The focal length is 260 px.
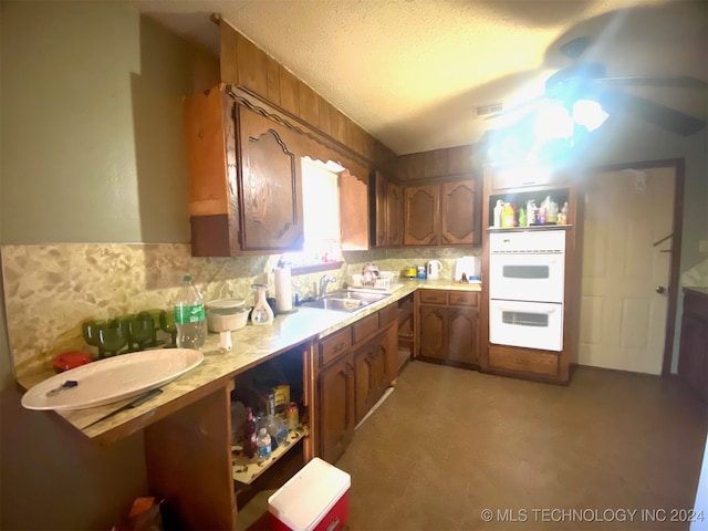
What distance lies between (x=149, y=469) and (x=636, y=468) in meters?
2.61

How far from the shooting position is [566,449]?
1674 mm

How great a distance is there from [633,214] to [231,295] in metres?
3.61

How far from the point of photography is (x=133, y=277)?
1209 mm

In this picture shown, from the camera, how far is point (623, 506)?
1.31 m

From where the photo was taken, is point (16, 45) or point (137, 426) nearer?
point (137, 426)

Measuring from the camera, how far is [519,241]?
245cm

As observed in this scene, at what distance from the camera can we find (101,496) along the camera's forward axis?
1.12 meters

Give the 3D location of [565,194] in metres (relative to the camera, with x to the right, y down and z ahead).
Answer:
(1.99, -0.67, 2.47)

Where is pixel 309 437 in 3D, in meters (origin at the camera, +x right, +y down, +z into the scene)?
(-0.23, 0.89, 1.37)

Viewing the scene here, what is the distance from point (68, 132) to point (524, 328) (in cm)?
329

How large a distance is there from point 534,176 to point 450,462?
7.86 ft

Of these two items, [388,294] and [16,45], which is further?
[388,294]

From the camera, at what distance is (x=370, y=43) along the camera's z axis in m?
1.44

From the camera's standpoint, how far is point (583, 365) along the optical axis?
9.22ft

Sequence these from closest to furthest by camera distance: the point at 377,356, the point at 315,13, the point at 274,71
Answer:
the point at 315,13, the point at 274,71, the point at 377,356

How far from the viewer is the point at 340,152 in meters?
2.15

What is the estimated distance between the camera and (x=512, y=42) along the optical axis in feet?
4.68

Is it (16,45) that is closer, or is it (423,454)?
(16,45)

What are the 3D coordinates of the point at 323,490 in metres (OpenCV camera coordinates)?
(-0.13, 0.98, 1.15)

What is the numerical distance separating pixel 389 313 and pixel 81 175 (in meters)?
1.94

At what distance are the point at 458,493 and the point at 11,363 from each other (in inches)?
78.8

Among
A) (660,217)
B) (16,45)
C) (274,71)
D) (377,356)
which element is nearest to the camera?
(16,45)
